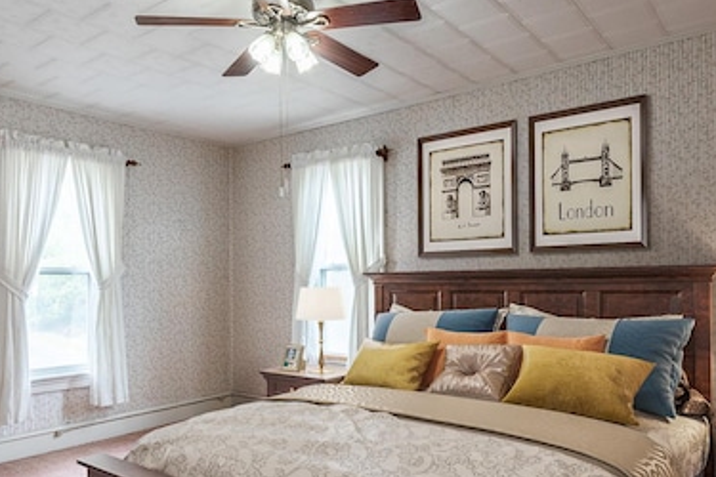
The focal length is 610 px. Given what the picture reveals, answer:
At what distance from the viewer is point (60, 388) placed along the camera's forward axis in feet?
15.3

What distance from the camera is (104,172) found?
4993 mm

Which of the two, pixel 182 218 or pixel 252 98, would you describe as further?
pixel 182 218

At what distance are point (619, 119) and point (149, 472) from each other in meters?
3.28

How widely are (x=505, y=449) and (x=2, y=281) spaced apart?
3.80m

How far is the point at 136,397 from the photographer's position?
204 inches

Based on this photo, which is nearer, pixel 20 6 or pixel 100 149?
pixel 20 6

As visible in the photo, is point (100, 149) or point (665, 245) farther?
point (100, 149)

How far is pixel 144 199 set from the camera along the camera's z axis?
210 inches

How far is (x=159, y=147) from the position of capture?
550 centimetres

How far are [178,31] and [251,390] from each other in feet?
11.5

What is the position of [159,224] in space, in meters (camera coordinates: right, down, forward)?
(-1.78, -0.12, 5.43)

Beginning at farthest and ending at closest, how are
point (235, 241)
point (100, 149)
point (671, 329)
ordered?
point (235, 241) → point (100, 149) → point (671, 329)

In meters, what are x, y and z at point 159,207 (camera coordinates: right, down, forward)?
(-1.77, -0.27, 5.44)

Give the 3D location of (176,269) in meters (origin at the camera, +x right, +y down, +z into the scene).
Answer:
(-1.67, 0.30, 5.55)

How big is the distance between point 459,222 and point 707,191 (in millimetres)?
1585

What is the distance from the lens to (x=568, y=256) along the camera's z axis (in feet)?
13.0

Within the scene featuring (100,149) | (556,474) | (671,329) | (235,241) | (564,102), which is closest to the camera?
(556,474)

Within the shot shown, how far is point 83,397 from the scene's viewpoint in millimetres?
4816

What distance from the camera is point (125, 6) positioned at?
10.3 feet

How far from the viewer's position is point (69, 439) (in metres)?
4.69

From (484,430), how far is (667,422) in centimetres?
108

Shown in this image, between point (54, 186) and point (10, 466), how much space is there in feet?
6.82
